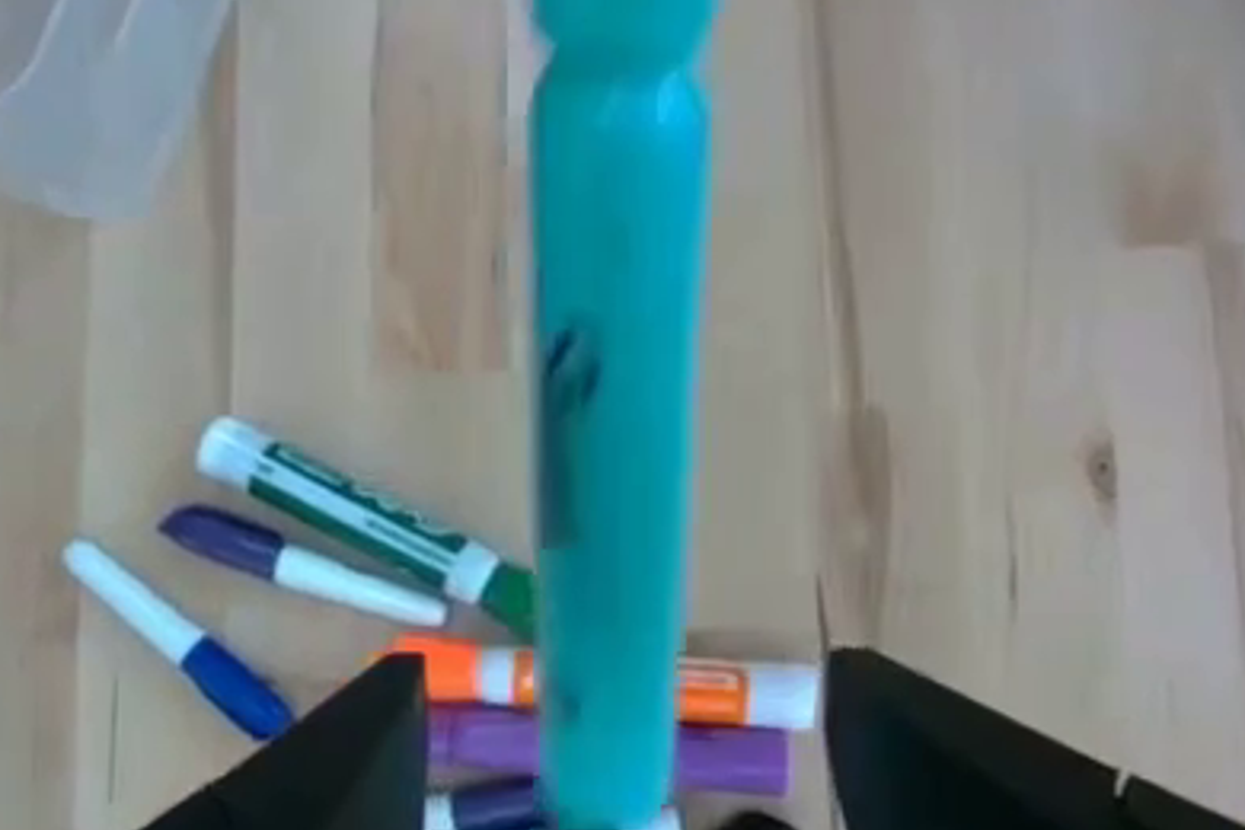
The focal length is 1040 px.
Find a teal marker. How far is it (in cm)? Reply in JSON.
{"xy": [627, 11], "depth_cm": 8.0}
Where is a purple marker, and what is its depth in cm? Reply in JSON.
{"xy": [234, 541], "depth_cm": 30.3}
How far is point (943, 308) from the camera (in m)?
0.309
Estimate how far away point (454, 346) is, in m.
0.317
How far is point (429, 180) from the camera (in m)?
0.323
